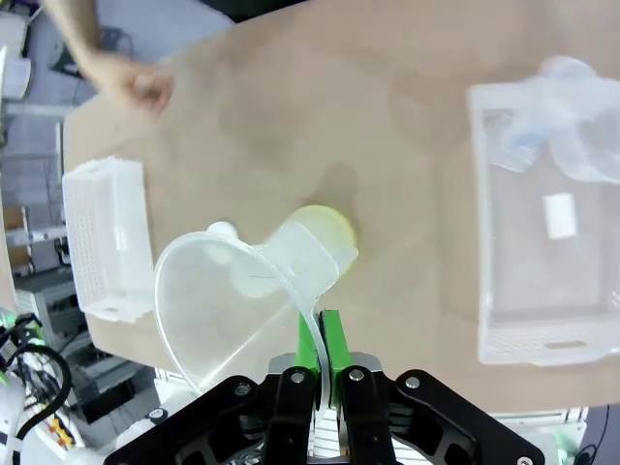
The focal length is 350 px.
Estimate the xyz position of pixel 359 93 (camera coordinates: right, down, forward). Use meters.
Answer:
(0.061, -0.184, 0.419)

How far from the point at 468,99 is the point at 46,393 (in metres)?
2.112

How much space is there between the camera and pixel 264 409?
99 mm

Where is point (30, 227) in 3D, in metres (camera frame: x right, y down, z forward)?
(-2.630, -0.104, 2.550)

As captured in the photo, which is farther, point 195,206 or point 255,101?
point 195,206

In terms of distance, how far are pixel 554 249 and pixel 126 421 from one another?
118.79 inches

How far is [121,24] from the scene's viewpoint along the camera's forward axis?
5.973 ft

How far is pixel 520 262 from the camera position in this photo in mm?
370

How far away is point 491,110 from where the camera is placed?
358 millimetres

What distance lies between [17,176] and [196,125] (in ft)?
11.240

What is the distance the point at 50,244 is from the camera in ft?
7.830

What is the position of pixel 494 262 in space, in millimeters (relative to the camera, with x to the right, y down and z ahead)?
(220, 28, 383)

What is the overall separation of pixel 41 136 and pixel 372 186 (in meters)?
3.238

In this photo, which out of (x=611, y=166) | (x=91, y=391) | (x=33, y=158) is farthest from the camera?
(x=33, y=158)

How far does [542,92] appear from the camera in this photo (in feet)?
1.071

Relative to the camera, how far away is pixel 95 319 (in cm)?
74.5

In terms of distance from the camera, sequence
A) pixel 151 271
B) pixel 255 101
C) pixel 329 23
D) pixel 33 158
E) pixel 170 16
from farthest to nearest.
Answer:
pixel 33 158, pixel 170 16, pixel 151 271, pixel 255 101, pixel 329 23

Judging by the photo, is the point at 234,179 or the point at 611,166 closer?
the point at 611,166

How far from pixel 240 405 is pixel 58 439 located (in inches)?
80.89

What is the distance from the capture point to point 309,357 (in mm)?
117

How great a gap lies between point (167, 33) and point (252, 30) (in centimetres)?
166.8

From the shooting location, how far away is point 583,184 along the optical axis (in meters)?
0.324

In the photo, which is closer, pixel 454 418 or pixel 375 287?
pixel 454 418
